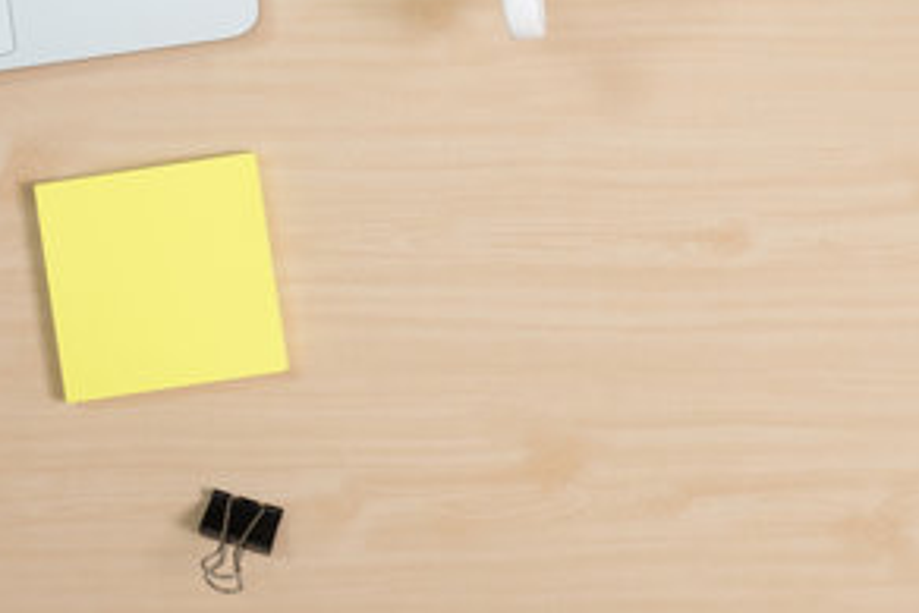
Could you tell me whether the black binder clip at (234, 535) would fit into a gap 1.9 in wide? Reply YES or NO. YES.
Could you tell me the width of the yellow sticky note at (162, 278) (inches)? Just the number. 3.0
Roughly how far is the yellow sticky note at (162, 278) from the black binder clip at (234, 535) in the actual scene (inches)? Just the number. 3.6
